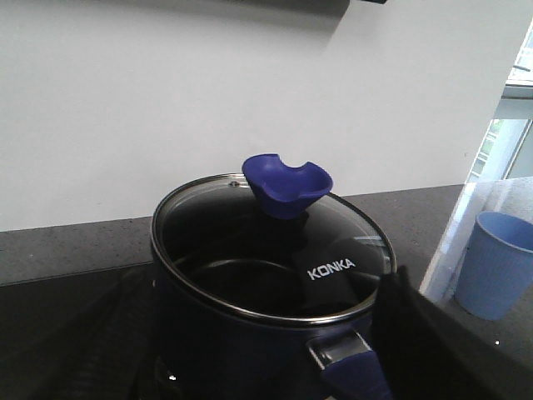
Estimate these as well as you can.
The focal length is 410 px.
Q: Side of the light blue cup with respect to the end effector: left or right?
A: right
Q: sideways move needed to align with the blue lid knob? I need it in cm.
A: right 1.6cm
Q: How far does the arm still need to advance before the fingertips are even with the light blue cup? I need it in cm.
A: 27.6cm
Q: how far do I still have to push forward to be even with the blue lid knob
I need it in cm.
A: 16.1cm
